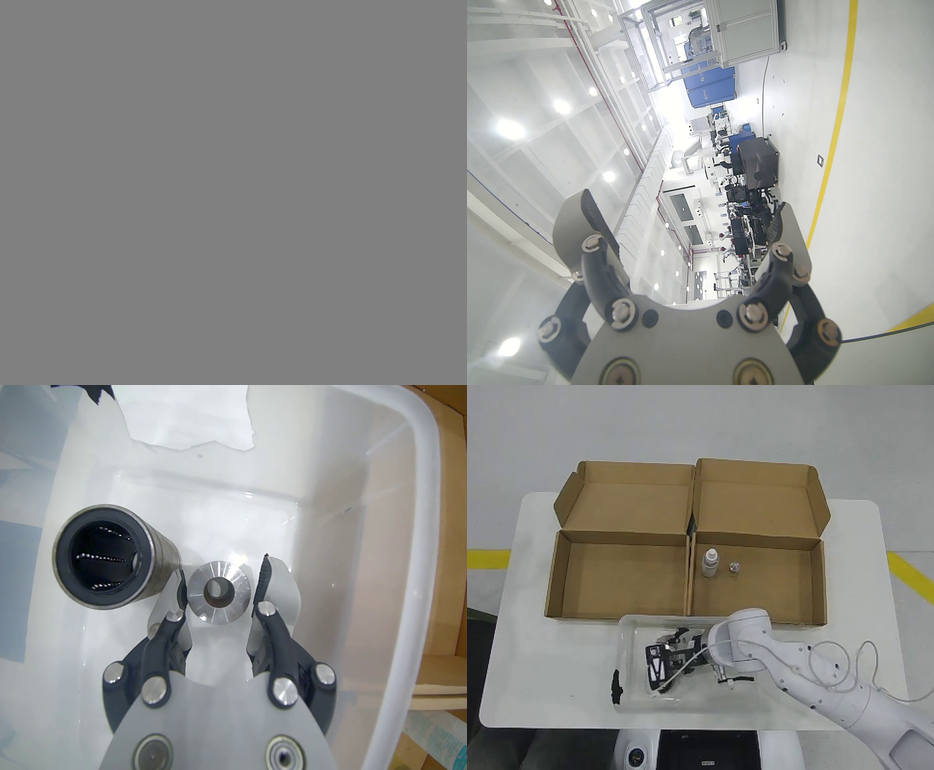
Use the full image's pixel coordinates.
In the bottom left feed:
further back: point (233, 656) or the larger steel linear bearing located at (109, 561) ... point (233, 656)
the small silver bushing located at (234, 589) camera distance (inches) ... 4
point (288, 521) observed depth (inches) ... 6
